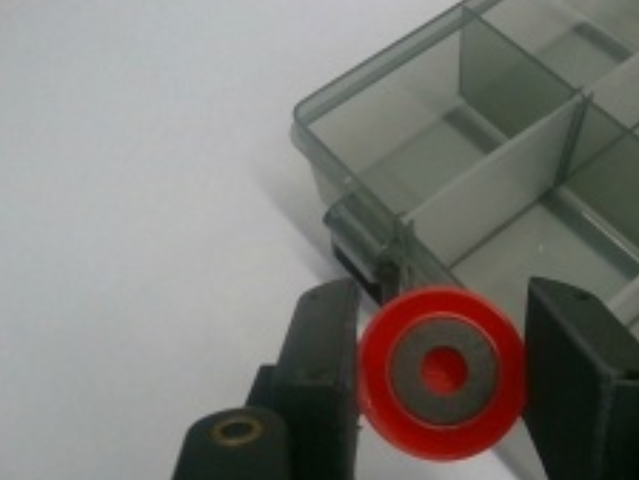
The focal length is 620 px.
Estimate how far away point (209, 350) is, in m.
0.187
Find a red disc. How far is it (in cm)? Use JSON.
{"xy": [429, 441], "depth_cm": 8.6}
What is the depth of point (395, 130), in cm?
20.6
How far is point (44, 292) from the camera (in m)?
0.199
